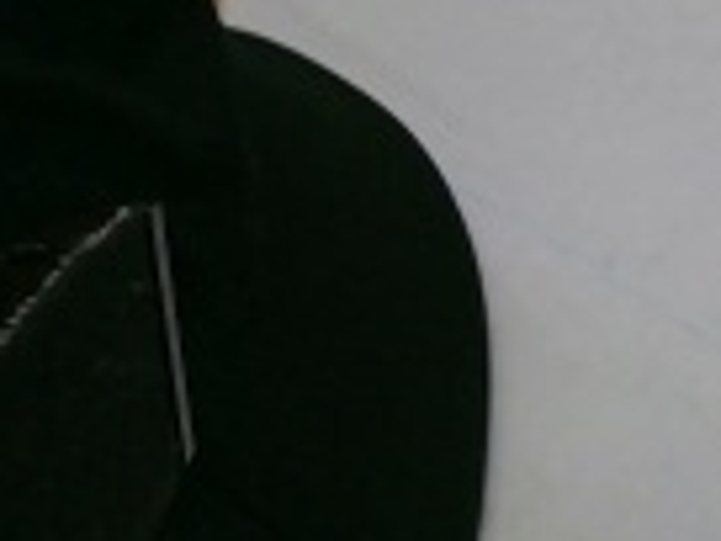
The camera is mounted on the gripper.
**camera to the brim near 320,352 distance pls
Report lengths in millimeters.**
268 mm.

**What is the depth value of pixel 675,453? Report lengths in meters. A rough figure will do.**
0.25 m.

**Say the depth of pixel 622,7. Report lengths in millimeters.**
362 mm.

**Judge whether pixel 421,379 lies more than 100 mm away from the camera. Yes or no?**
Yes.

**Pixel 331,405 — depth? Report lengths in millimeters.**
258 mm.

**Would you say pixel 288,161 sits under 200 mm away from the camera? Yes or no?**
No.

